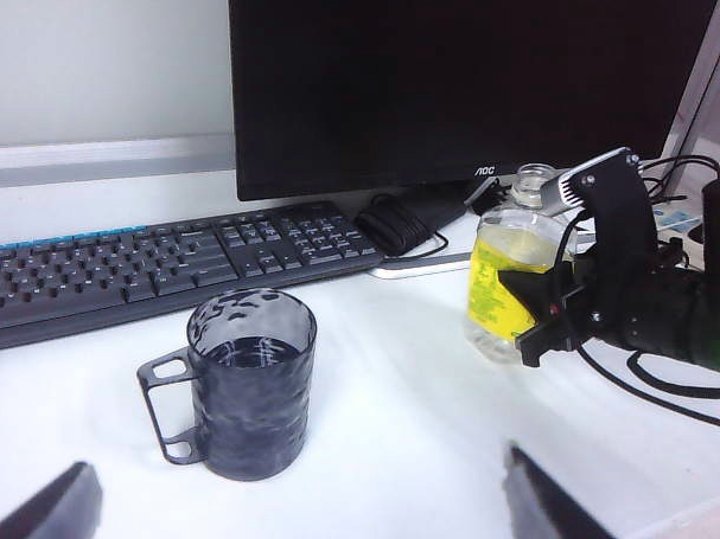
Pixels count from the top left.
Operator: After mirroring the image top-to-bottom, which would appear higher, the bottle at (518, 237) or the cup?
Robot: the cup
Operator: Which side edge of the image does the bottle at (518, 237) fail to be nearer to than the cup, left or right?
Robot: left
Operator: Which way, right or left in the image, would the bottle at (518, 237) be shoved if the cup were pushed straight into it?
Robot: right
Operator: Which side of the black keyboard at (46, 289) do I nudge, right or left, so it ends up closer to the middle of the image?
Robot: left
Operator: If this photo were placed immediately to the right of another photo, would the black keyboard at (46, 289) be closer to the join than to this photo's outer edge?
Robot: yes
